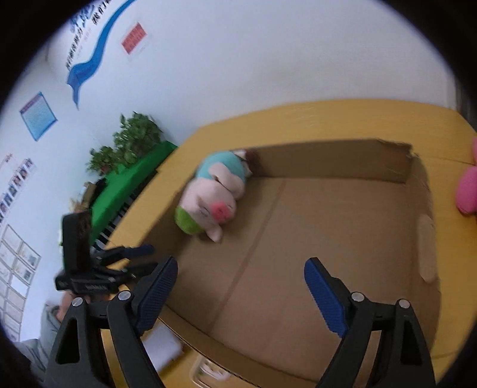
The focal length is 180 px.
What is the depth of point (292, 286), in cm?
22.4
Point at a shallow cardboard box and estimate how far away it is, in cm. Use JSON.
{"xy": [351, 203], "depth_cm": 26.3}
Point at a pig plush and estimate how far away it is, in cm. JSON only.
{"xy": [207, 203], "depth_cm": 30.0}
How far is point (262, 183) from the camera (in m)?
0.394
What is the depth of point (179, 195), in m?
0.364
